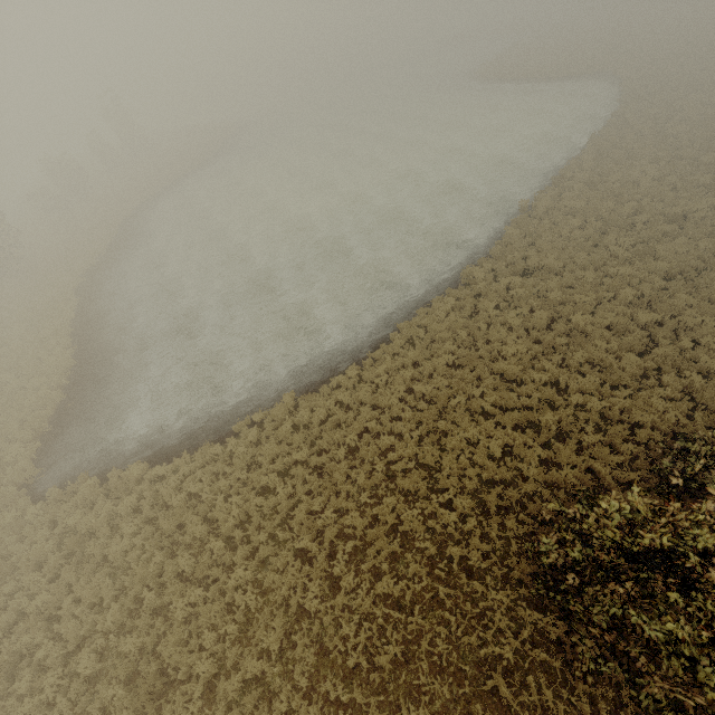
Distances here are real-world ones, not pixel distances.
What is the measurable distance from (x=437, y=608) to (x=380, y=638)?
5.27ft

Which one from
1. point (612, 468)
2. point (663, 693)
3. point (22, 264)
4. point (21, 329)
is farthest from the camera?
point (22, 264)

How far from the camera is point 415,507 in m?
10.9

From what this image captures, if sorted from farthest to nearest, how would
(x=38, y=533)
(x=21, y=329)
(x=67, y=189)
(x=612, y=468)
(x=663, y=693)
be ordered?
(x=67, y=189) → (x=21, y=329) → (x=38, y=533) → (x=612, y=468) → (x=663, y=693)

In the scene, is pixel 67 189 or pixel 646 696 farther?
pixel 67 189

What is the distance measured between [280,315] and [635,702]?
18229mm

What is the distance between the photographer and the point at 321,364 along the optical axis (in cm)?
1603

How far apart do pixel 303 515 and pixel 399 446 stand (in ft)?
12.7

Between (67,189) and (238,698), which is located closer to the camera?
(238,698)

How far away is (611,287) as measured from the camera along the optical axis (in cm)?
1512

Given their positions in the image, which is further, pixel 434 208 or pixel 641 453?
pixel 434 208

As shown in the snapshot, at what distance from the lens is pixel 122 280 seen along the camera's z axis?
25.8 meters

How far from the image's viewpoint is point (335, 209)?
27.7 metres

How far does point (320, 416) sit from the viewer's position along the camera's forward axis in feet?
44.2

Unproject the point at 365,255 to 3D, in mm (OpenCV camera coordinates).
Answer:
(517, -6308, 22062)

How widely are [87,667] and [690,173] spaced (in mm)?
34072

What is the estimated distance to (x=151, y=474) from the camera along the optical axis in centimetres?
1336

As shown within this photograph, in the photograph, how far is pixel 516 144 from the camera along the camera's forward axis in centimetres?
2928
